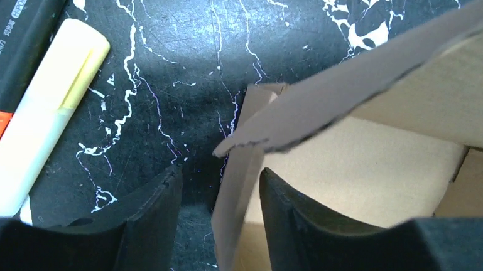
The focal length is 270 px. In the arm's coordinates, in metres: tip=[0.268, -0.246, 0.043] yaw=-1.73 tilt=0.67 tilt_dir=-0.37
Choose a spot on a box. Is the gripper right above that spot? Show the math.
Box: pixel (419, 148)
Spot straight below the gripper: (213, 159)
Offset right in the picture ≈ 0.147 m
Offset up in the picture ≈ 0.003 m
Picture right, in the arm's axes = (cos(yaw), sin(yaw)) = (cos(-1.73), sin(-1.73)) = (-0.159, -0.987)
Picture up, in the arm's axes = (-sin(yaw), cos(yaw)) = (0.987, -0.159)
Move = offset right × picture right + offset up × picture up = 0.147 × (-0.159, -0.987) + 0.003 × (0.987, -0.159) = (-0.020, -0.146) m
New position = tip + move = (0.268, -0.246) + (-0.020, -0.146) = (0.248, -0.392) m
Length of the move = √((-0.020)² + (-0.146)²) = 0.147 m
Lined up (within 0.02 m)? 0.147 ≥ 0.02, so no
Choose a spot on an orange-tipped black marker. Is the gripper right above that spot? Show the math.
Orange-tipped black marker: pixel (9, 44)
Spot straight below the gripper: (213, 159)
Offset right in the picture ≈ -0.100 m
Offset up in the picture ≈ 0.066 m
Picture right, in the arm's axes = (cos(yaw), sin(yaw)) = (cos(-1.73), sin(-1.73)) = (-0.159, -0.987)
Picture up, in the arm's axes = (-sin(yaw), cos(yaw)) = (0.987, -0.159)
Move = offset right × picture right + offset up × picture up = -0.100 × (-0.159, -0.987) + 0.066 × (0.987, -0.159) = (0.081, 0.088) m
New position = tip + move = (0.268, -0.246) + (0.081, 0.088) = (0.349, -0.158) m
Length of the move = √(0.081² + 0.088²) = 0.120 m
Lined up (within 0.02 m)? 0.120 ≥ 0.02, so no
